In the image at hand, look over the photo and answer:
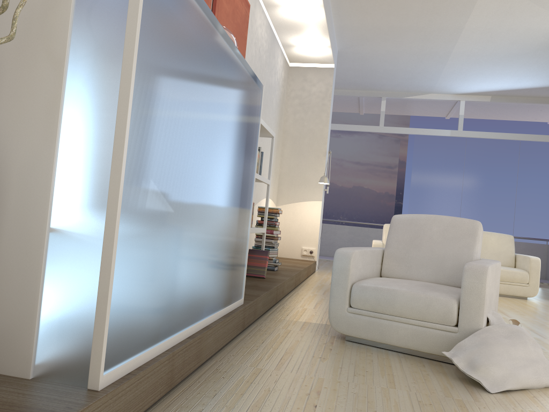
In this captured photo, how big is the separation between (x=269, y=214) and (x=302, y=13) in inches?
98.3

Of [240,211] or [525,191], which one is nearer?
[240,211]

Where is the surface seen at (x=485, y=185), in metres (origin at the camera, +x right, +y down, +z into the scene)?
(4.15, -0.40, 9.36)

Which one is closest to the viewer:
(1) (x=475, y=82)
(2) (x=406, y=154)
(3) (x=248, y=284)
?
(3) (x=248, y=284)

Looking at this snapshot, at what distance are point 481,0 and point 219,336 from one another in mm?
5305

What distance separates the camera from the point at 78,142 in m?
1.43

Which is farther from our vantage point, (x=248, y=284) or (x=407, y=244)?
(x=248, y=284)

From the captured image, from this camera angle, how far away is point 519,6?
19.0 feet

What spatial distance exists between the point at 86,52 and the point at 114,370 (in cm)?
97

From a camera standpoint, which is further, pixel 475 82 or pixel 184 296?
pixel 475 82

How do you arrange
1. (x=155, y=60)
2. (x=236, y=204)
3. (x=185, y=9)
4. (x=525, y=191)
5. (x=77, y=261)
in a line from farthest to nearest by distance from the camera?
1. (x=525, y=191)
2. (x=236, y=204)
3. (x=185, y=9)
4. (x=155, y=60)
5. (x=77, y=261)

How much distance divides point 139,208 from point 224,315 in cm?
124

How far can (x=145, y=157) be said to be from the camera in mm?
1530

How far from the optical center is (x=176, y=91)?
1.72 m

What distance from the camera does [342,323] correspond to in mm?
2975

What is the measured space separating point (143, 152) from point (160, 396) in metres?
0.90

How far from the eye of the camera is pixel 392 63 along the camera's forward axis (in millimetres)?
8096

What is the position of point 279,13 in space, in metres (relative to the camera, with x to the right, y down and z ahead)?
(0.06, -2.35, 5.81)

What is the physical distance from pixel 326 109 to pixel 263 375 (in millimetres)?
5778

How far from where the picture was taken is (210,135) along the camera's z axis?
2.13 m

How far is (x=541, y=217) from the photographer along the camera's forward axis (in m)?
9.14

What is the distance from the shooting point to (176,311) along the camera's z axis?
1912mm

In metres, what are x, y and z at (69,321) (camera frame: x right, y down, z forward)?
(-0.61, 0.34, 1.41)
